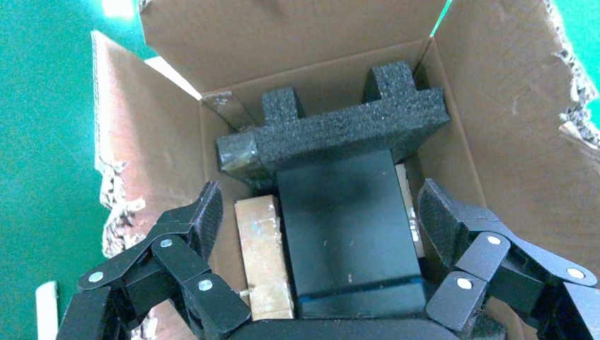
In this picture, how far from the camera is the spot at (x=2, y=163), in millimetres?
426
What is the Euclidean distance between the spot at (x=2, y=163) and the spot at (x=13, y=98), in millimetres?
95
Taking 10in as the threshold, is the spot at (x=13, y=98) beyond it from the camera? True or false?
true
